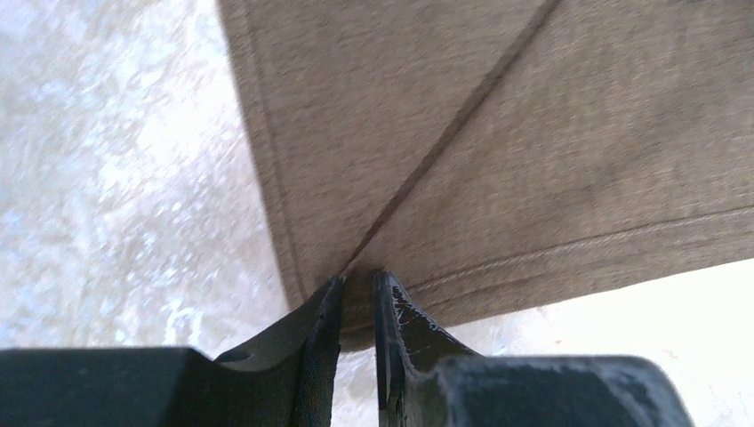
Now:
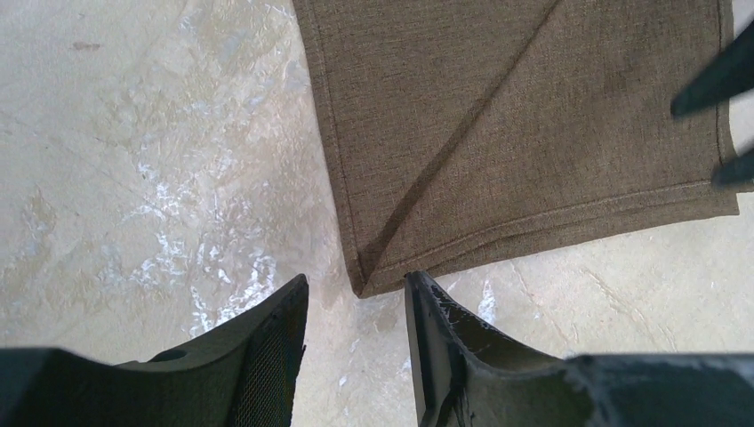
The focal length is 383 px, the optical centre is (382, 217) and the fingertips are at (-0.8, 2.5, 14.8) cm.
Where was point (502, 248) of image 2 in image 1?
[509, 296]
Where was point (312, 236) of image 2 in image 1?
[251, 278]
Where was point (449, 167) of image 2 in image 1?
[433, 182]
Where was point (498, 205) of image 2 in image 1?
[498, 229]
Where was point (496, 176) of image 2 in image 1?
[498, 188]
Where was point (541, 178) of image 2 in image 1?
[565, 191]
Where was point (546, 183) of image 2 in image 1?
[573, 199]
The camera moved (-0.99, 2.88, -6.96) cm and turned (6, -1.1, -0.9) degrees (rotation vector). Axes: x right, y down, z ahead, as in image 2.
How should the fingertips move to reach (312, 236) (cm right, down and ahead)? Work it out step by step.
Same point in image 1: (251, 278)
Lens distortion: small
Without the rotation = (251, 278) rotated by (-6, 1.1, 0.9) degrees = (255, 317)
Shift in y = 317 - 236 = 81 px
Pixels from centre = 317 - 217 = 100 px
Depth = (focal length × move down - pixels from centre × move ahead) / shift = (383 × 2.88 - 100 × (-6.96)) / 81 = (1103.04 - (-696)) / 81 = 1799.04 / 81 = 22.2 cm
Right of the camera = (x - centre x) × depth / focal length = (312 - 382) × 22.2 / 383 = -4.1 cm
Down from the camera = (y - centre y) × depth / focal length = (236 - 217) × 22.2 / 383 = 1.1 cm
Offset = (right, down, depth) - fingertips = (-4.1, 1.1, 22.2) - (-0.8, 2.5, 14.8) = (-3.3, -1.4, 7.4) cm
Between the fingers? no
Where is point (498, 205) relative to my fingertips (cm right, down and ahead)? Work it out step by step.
Same point in image 1: (498, 229)
Lens distortion: small
Without the rotation = (498, 229) rotated by (-6, 1.1, 0.9) degrees = (507, 272)
Shift in y = 272 - 205 = 67 px
Pixels from centre = 272 - 217 = 55 px
Depth = (focal length × move down - pixels from centre × move ahead) / shift = (383 × 2.88 - 55 × (-6.96)) / 67 = (1103.04 - (-382.8)) / 67 = 1485.84 / 67 = 22.2 cm
Right of the camera = (x - centre x) × depth / focal length = (498 - 382) × 22.2 / 383 = 6.7 cm
Down from the camera = (y - centre y) × depth / focal length = (205 - 217) × 22.2 / 383 = -0.7 cm
Offset = (right, down, depth) - fingertips = (6.7, -0.7, 22.2) - (-0.8, 2.5, 14.8) = (7.5, -3.2, 7.4) cm
Between the fingers? no
